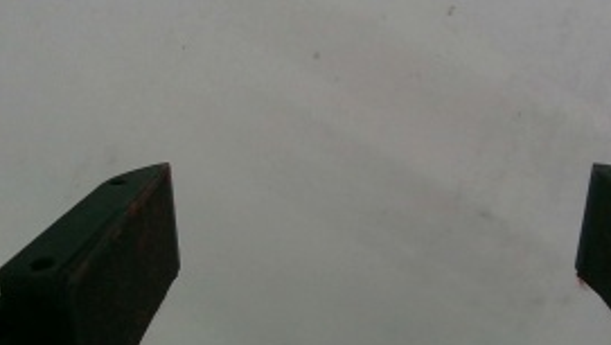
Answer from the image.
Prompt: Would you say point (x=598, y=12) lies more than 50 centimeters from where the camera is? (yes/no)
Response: no

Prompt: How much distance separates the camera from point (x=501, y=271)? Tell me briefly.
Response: The depth of point (x=501, y=271) is 20.5 centimeters.

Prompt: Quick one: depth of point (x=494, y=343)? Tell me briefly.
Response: The camera depth at point (x=494, y=343) is 20.3 centimeters.

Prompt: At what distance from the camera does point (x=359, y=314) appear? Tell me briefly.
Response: Point (x=359, y=314) sits 21.5 centimeters from the camera.

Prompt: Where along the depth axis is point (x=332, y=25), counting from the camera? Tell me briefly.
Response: In camera coordinates, point (x=332, y=25) has a depth of 22.9 centimeters.

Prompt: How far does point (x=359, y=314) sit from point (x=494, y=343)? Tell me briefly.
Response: The Euclidean distance from point (x=494, y=343) to point (x=359, y=314) measures 5.8 centimeters.

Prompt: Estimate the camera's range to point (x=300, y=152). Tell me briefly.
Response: The distance between the lens and point (x=300, y=152) is 22.6 centimeters.

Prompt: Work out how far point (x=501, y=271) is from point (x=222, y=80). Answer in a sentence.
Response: Taking depth into account, point (x=501, y=271) and point (x=222, y=80) are 15.3 centimeters apart.

